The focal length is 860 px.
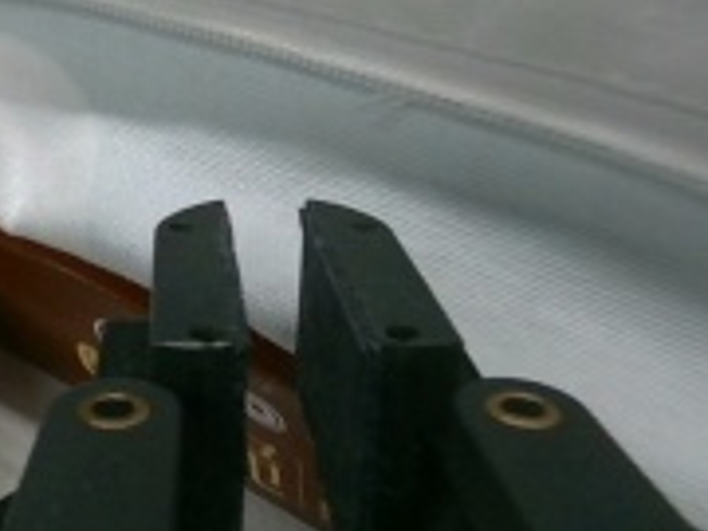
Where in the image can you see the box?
(9, 281)

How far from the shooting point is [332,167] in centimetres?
13.5

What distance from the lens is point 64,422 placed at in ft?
0.217

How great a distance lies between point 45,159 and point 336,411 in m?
0.082

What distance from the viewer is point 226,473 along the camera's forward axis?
0.079 meters

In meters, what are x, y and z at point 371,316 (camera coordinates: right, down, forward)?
(0.001, 0.005, 0.081)

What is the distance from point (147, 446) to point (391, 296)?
30 mm

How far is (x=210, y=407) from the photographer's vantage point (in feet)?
0.252

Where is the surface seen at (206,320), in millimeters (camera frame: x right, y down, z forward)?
(-14, 5, 79)

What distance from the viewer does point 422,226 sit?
13.0 cm

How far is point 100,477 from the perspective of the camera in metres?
0.061

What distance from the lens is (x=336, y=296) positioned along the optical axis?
0.284 feet

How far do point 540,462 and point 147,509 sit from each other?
0.096 ft

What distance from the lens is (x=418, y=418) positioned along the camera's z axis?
8.0 centimetres
